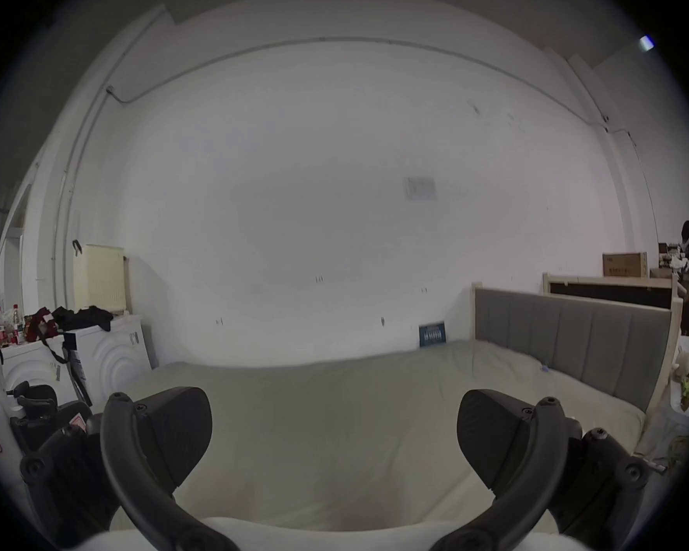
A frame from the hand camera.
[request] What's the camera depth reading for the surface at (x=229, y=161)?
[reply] 119.9 cm.
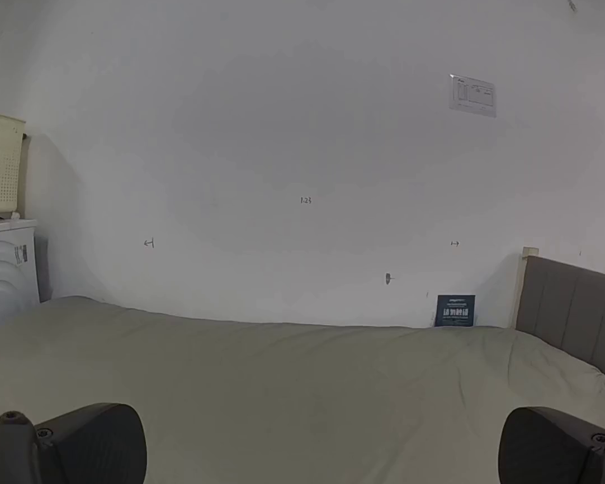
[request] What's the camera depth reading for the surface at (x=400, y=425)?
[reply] 55.3 cm.
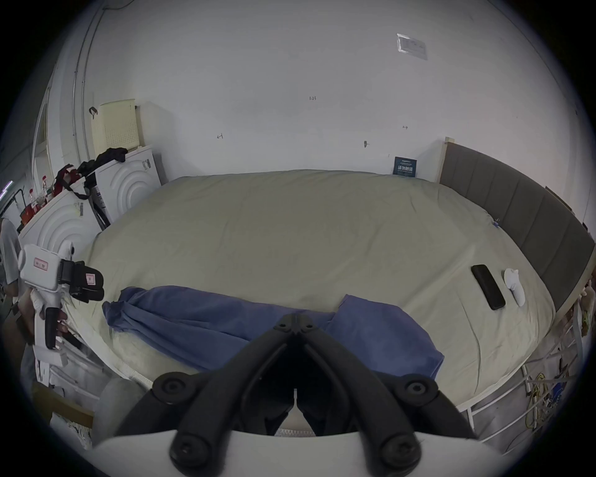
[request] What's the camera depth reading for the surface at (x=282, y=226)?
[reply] 51.2 cm.
